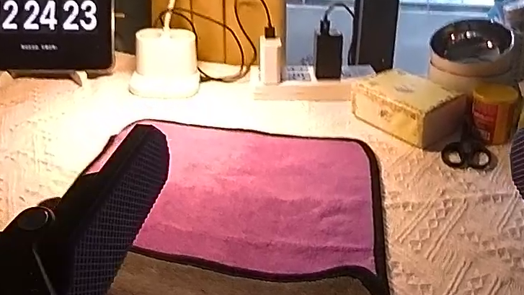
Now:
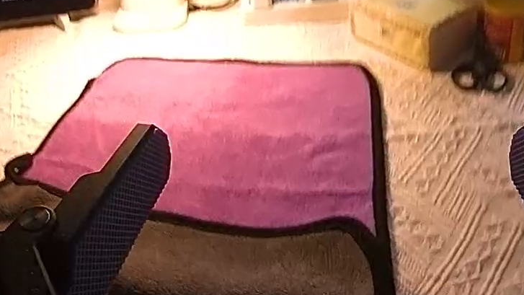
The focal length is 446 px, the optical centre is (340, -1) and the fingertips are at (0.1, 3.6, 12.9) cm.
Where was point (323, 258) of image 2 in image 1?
out of view
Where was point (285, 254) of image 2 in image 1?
out of view
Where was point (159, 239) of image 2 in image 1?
[190, 279]
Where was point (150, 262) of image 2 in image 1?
out of view
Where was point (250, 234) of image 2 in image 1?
[270, 278]
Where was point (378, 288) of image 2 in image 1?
out of view
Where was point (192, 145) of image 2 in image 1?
[213, 203]
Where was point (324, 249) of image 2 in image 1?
[336, 291]
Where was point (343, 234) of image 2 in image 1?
[353, 279]
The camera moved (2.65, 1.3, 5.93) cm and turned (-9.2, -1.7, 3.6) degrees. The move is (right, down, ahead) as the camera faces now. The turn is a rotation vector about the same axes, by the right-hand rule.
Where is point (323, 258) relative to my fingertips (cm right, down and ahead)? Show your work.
In image 1: out of view, so can't triangulate
Depth ≈ 22.7 cm
Right of the camera ≈ -1.0 cm
Down from the camera ≈ 15.0 cm
Offset = (right, down, depth) - fingertips = (-1.0, 15.0, 22.7) - (0.1, 3.6, 12.9) = (-1.1, 11.4, 9.8) cm
Between the fingers? no
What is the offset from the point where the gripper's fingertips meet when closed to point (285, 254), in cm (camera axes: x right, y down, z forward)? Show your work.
In image 1: out of view, so can't triangulate
Depth ≈ 23.4 cm
Right of the camera ≈ -3.3 cm
Down from the camera ≈ 15.3 cm
Offset = (right, down, depth) - fingertips = (-3.3, 15.3, 23.4) - (0.1, 3.6, 12.9) = (-3.4, 11.7, 10.5) cm
Between the fingers? no
